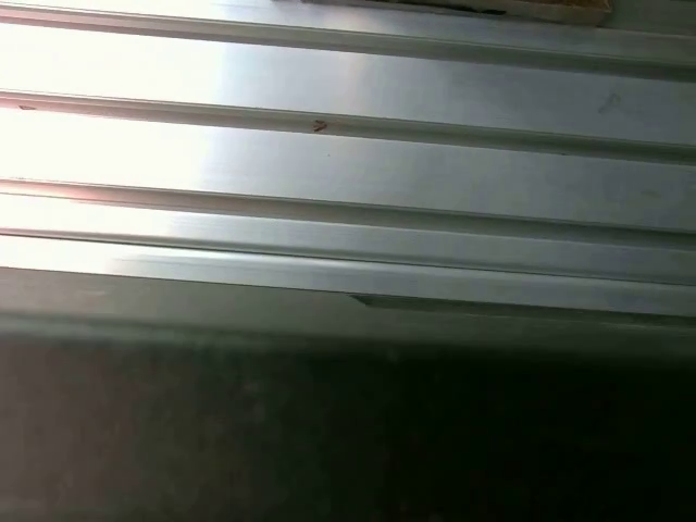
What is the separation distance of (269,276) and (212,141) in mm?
66

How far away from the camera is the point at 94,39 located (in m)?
0.195

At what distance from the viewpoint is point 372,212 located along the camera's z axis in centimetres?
19.3

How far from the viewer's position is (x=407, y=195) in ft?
0.631

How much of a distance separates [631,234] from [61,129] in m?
0.262

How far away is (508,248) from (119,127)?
18.3 cm

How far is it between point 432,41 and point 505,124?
0.051 meters

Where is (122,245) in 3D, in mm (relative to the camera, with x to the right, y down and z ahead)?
(-99, -9, 191)

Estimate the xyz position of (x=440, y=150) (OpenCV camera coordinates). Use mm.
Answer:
(43, -52, 195)

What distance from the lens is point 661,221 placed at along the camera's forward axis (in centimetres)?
19.3

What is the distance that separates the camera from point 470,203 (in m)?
0.192

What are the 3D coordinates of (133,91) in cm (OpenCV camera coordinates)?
(-9.6, -7.9, 19.4)

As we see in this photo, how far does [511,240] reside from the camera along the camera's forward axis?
192 mm

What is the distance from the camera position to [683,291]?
0.629ft

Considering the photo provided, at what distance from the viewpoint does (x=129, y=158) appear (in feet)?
0.628

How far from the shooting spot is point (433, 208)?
192 mm

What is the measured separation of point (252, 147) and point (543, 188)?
13.2 centimetres

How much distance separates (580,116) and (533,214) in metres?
0.052
